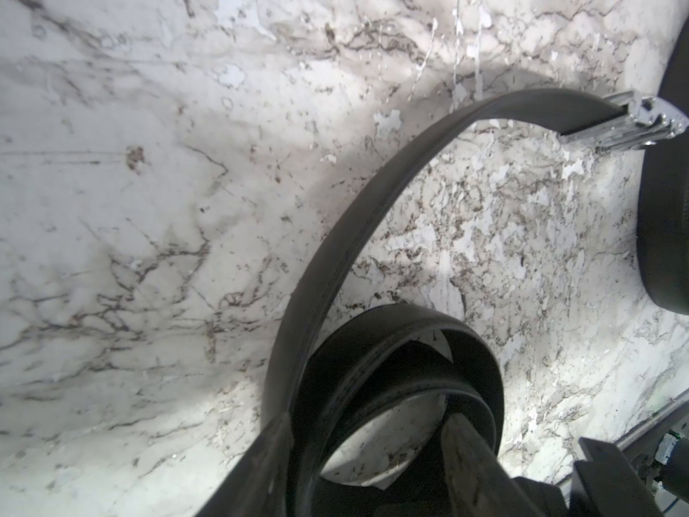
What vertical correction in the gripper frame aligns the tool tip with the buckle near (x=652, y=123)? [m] Up by 0.080 m.
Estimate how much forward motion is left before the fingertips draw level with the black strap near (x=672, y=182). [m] 0.178 m.
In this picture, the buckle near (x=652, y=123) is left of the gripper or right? Right.
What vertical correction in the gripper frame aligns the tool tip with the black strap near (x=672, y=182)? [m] Up by 0.037 m.
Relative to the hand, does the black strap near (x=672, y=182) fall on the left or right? Right.
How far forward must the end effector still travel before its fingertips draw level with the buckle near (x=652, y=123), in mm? 138 mm.
